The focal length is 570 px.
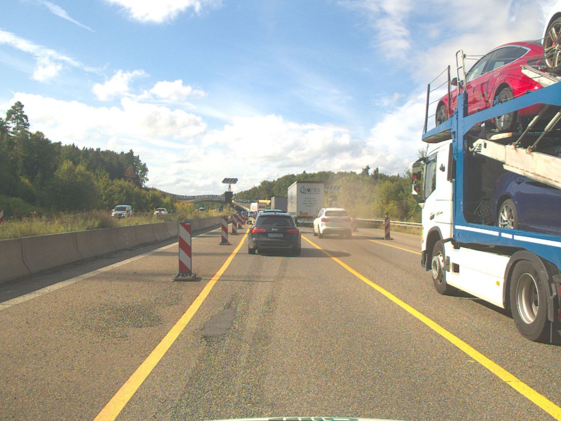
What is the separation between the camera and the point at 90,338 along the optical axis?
666 cm

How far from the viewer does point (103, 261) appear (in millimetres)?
16350

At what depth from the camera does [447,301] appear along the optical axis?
31.7 ft

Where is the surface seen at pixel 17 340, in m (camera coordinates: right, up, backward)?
(-3.08, -1.45, -6.65)

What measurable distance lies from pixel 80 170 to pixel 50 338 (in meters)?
77.0

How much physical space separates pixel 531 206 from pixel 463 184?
1747mm

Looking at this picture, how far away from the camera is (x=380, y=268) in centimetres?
1533

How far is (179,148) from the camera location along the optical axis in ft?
41.0

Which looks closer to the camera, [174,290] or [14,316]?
[14,316]

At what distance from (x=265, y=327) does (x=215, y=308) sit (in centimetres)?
143

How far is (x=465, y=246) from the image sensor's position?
952 centimetres

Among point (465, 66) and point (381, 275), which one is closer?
point (465, 66)

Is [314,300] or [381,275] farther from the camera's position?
[381,275]

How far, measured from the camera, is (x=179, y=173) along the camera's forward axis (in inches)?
491

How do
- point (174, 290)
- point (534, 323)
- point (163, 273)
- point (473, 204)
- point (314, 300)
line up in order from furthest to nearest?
point (163, 273) > point (174, 290) > point (314, 300) > point (473, 204) > point (534, 323)

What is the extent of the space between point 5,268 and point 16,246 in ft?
2.41

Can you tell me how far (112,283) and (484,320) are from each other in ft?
23.7

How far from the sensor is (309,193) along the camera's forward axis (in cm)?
5172

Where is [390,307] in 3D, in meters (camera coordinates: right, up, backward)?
(1.73, -1.47, -8.97)

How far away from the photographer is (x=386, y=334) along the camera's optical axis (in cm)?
707

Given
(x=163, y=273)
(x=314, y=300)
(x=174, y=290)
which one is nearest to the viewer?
(x=314, y=300)

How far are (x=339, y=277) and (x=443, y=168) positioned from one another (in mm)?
3956

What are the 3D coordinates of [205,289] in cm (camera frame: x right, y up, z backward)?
(-143, -144, -1087)
